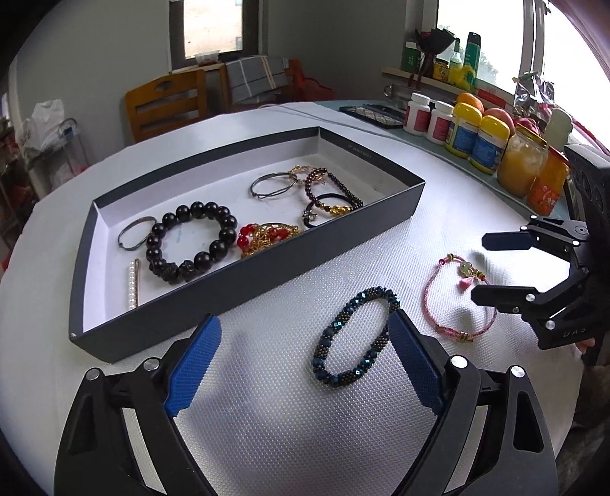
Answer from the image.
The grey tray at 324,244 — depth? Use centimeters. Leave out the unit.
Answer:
15.7
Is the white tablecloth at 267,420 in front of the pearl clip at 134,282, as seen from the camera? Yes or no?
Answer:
yes
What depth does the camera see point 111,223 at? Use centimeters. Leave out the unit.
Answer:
19.5
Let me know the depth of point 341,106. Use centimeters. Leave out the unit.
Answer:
55.2
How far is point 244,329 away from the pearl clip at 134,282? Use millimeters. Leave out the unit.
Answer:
100
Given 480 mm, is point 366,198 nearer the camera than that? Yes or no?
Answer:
yes
